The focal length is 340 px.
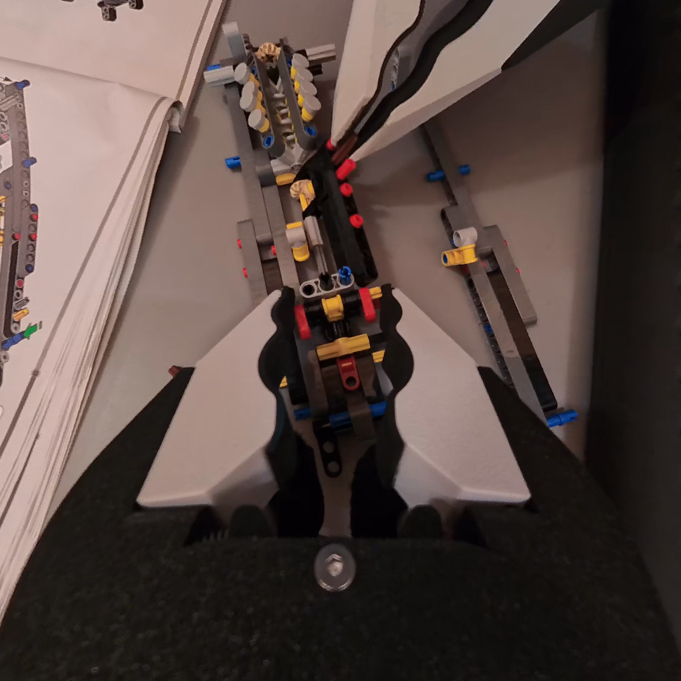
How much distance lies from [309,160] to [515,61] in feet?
0.291

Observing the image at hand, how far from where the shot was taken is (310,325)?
0.483ft

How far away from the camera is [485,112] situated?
7.79 inches

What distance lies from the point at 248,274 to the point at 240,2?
0.626 ft

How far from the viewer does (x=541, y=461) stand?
7.0 cm

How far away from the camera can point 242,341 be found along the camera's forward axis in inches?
4.08

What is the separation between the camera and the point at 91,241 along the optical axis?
159mm

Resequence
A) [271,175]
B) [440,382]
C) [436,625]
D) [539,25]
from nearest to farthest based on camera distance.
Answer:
[436,625]
[440,382]
[539,25]
[271,175]

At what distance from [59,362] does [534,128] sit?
0.279 m

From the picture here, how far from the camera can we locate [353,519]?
14.5 cm

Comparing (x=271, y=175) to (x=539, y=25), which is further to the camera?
(x=271, y=175)

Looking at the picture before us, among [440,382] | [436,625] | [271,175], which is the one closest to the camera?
[436,625]

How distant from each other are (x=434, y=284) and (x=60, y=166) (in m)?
0.195

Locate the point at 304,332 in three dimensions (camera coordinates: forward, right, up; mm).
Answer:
(139, -15, 4)

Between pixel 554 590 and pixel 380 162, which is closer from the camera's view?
pixel 554 590

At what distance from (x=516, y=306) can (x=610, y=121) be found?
0.442ft

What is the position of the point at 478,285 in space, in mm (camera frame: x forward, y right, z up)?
(165, 67, 27)

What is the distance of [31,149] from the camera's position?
164 millimetres

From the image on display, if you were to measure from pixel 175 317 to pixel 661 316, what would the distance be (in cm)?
22.4

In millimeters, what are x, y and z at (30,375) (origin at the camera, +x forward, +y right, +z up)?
(149, -136, -15)

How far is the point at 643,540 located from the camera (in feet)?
0.427

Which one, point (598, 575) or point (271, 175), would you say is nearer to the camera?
point (598, 575)

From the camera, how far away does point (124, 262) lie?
0.160 meters
